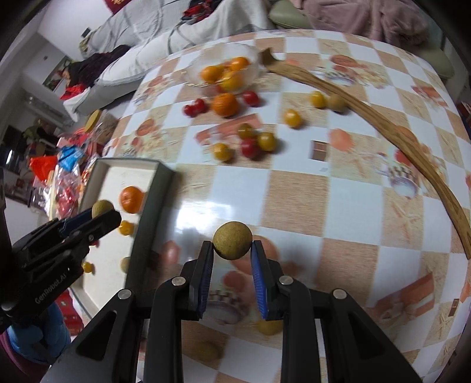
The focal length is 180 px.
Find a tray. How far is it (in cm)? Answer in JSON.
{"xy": [112, 174], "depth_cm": 30.0}
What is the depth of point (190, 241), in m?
0.21
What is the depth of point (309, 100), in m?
0.20
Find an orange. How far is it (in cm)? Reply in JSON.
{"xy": [224, 105], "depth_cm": 21.4}
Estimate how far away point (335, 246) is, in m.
0.15
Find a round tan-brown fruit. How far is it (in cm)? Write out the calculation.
Pixel: (232, 238)
Edges: (218, 254), (246, 226)
Apparent size = sqrt((246 - 218)^2 + (254 - 226)^2) = 40 px
Physical size: about 2.7 cm
Depth = focal length * physical size / apparent size = 180 * 2.7 / 40 = 12.2 cm
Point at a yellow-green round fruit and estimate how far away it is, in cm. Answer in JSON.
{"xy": [100, 206], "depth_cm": 14.0}
